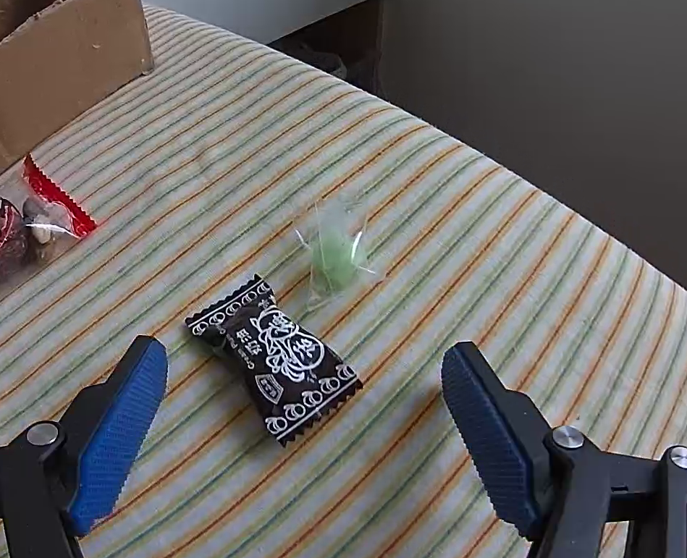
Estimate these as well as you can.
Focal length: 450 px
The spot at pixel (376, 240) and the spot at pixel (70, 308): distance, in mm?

106 mm

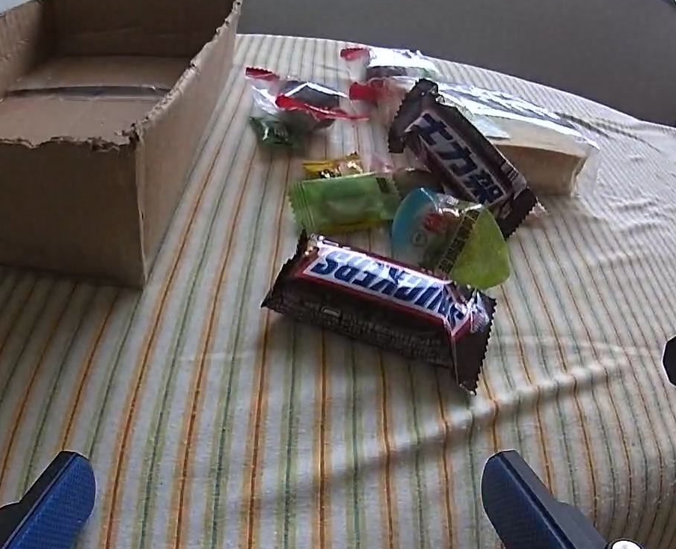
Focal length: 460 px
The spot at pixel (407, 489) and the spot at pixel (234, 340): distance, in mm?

71 mm

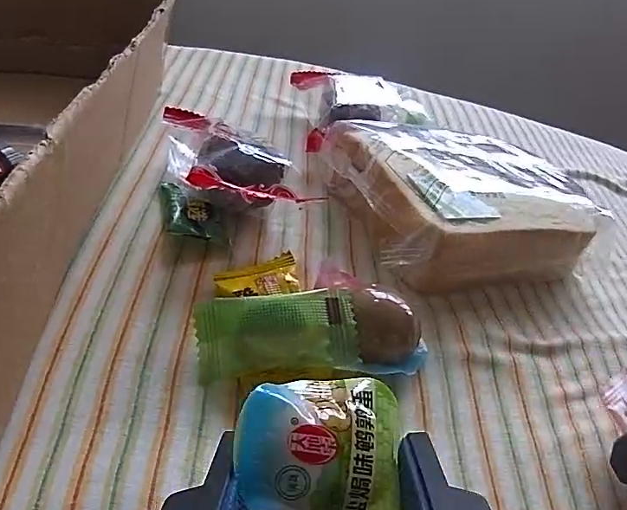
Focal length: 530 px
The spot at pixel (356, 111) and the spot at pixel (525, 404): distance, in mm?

159 mm

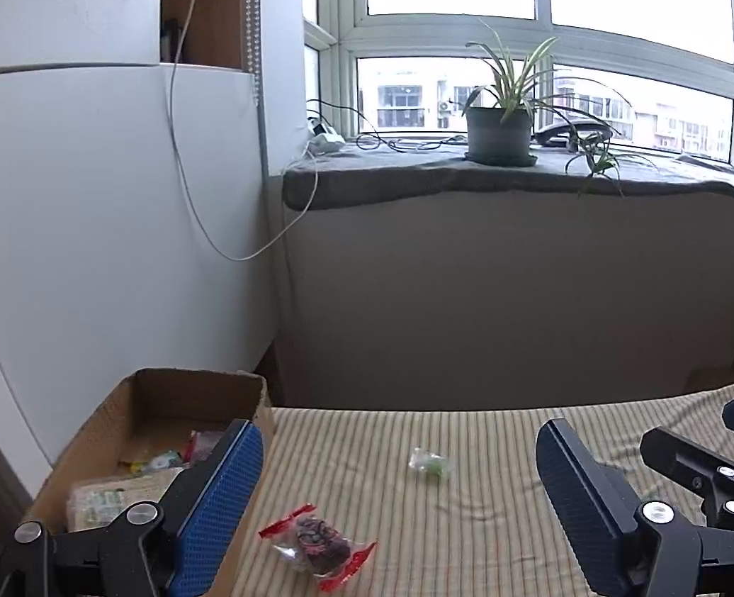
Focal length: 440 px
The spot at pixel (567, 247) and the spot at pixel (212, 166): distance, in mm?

614 mm

